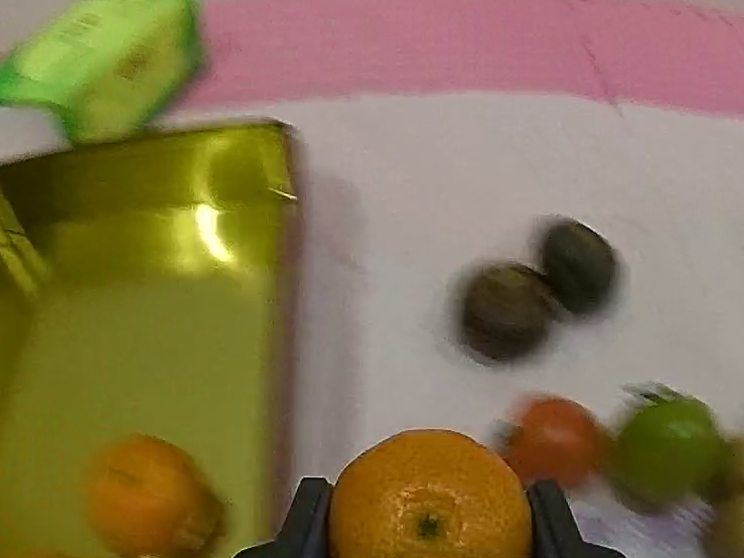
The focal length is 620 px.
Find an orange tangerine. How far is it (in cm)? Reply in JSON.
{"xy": [431, 545], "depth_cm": 9.8}
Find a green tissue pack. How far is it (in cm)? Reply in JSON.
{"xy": [94, 61], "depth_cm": 27.0}
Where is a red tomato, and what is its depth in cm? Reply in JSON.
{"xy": [557, 441], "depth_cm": 19.1}
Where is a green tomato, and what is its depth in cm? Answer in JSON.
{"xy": [667, 454], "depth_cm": 18.5}
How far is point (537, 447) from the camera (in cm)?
19.1
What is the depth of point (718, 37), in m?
0.408
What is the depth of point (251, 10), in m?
0.414
